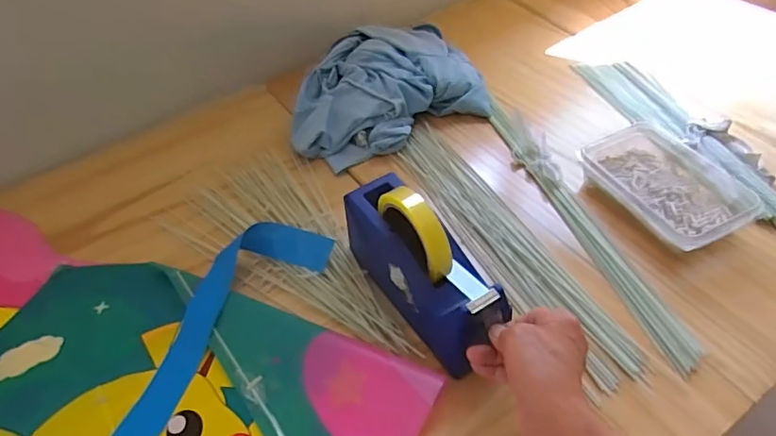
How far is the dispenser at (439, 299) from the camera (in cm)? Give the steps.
Opposite edges: (359, 186), (489, 343)
True span: about 20.1 cm
Apparent span = sqrt((489 - 359)^2 + (343 - 186)^2) = 204 px
Focal length: about 540 px
Depth = focal length * true span / apparent span = 540 * 20.1 / 204 = 53.2 cm
